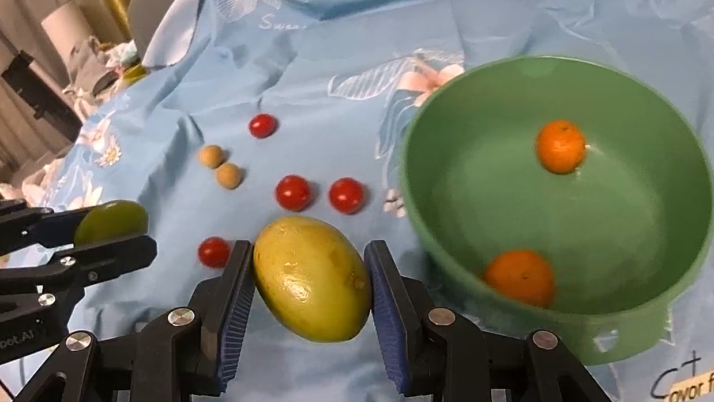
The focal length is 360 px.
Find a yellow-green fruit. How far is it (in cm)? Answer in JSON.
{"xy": [311, 274], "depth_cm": 9.7}
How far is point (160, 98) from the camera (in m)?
0.559
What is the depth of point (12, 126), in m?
1.596
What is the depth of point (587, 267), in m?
0.172
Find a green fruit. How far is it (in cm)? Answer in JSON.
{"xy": [115, 219], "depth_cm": 15.4}
